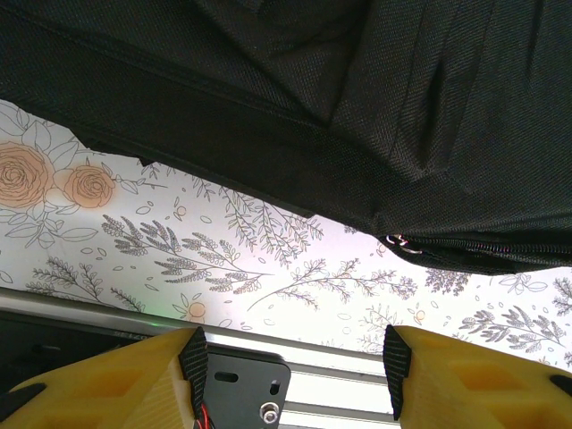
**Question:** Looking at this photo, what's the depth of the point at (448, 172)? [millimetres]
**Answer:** Its depth is about 139 mm.

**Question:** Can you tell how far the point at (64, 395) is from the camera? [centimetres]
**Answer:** Its depth is about 6 cm.

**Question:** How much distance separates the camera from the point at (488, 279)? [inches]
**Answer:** 11 in.

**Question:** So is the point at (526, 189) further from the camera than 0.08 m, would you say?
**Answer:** yes

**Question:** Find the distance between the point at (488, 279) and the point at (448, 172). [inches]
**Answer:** It's about 8 in.

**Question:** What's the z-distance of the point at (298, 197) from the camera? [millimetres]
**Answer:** I'd estimate 139 mm.

